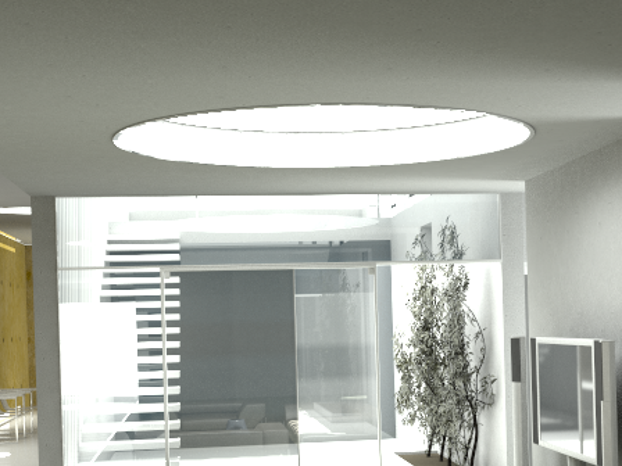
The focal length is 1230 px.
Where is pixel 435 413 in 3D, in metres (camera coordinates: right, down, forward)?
(1.20, 1.76, 11.83)

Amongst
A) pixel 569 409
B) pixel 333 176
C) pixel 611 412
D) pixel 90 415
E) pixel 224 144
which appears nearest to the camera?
pixel 611 412

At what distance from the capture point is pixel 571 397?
783cm

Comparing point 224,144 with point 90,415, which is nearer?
point 224,144

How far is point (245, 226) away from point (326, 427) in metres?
1.82

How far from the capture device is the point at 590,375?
7430 millimetres

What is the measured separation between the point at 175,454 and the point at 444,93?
520cm

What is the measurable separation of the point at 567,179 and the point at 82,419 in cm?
440

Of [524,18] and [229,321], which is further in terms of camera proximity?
[229,321]

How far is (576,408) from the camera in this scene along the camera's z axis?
25.3 feet

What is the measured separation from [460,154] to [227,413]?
3.32 metres

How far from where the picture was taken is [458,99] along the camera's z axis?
6.09 meters

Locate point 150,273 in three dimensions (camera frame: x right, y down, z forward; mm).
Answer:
(-1310, 343, 10286)

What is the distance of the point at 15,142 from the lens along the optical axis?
7.29 m

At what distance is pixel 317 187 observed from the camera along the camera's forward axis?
10001 millimetres

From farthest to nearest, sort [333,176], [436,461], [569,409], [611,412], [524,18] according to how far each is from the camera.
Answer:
[436,461] > [333,176] > [569,409] > [611,412] > [524,18]

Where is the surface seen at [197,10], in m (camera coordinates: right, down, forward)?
(-0.38, -0.76, 4.33)

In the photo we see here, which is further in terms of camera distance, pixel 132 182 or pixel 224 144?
pixel 132 182

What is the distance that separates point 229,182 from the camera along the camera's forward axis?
31.2 feet

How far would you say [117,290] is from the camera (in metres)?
10.3

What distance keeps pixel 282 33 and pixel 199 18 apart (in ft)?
1.22

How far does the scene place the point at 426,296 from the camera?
39.5ft

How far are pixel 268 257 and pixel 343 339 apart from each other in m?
0.93
